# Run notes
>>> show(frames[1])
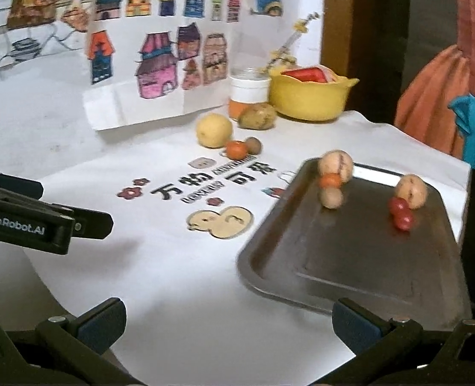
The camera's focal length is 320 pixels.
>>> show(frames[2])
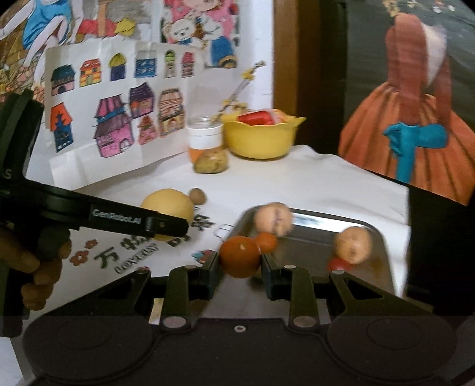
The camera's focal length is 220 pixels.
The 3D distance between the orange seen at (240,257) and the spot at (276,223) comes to 141 millimetres.
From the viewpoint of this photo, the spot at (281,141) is 491 millimetres away.
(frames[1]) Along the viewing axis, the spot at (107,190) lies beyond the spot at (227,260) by 102 millimetres.
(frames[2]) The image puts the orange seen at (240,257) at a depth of 133 millimetres.
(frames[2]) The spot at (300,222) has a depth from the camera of 309 millimetres.
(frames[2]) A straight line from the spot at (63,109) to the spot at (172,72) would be 240 millimetres long.
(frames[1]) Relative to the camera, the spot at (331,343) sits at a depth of 204 millimetres.
